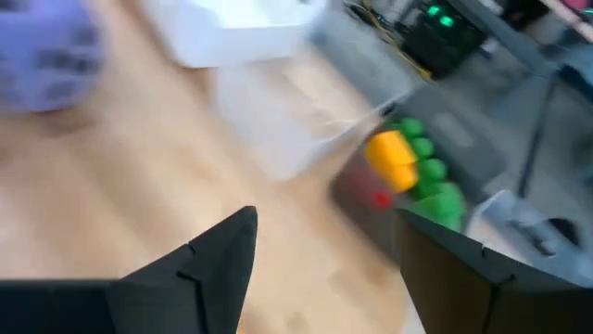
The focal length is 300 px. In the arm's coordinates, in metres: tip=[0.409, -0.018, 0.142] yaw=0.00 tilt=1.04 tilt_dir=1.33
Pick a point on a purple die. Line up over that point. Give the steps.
Purple die: pixel (50, 42)
Spot straight below the gripper: (232, 305)
Gap right in the picture ≈ -0.159 m
Gap up in the picture ≈ 0.137 m
Picture right, in the arm's axes = (cos(yaw), sin(yaw)) = (cos(0.00), sin(0.00)) = (1.000, 0.000)
Picture up, in the arm's axes = (-sin(yaw), cos(yaw)) = (0.000, 1.000)
Move = gap right × picture right + gap up × picture up = -0.159 × (1.000, 0.000) + 0.137 × (0.000, 1.000) = (-0.159, 0.137) m
Goal = tip + move = (0.409, -0.018) + (-0.159, 0.137) = (0.250, 0.119) m
Length of the move = √((-0.159)² + 0.137²) = 0.210 m
Lined up already (within 0.02 m)? 0.210 ≥ 0.02, so no
